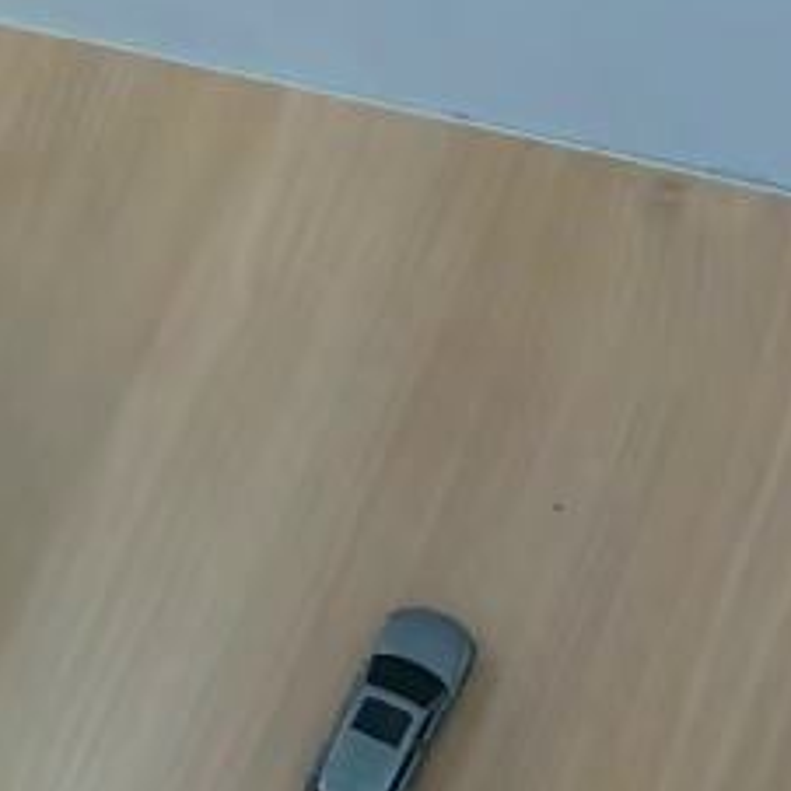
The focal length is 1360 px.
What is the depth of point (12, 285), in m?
0.456
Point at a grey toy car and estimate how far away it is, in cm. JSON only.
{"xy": [400, 698], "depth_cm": 35.5}
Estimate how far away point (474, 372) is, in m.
0.410
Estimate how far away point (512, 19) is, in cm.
39.1
